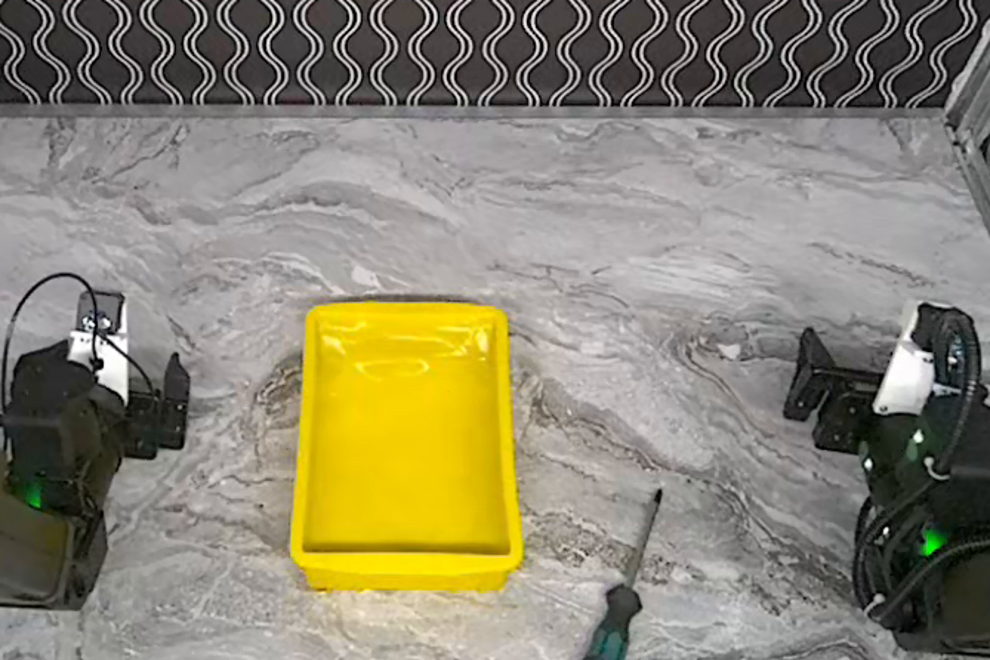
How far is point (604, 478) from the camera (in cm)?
95.8
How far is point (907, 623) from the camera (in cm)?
71.4
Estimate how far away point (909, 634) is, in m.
0.715
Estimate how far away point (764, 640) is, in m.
0.871
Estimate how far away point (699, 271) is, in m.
1.104
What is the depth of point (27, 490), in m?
0.759
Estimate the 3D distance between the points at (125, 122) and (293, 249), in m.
0.265
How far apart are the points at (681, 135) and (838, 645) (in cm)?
55.5
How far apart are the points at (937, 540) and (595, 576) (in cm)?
26.9
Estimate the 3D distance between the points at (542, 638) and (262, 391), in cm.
32.5
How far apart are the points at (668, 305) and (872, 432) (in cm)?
27.2
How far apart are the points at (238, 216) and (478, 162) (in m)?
0.263
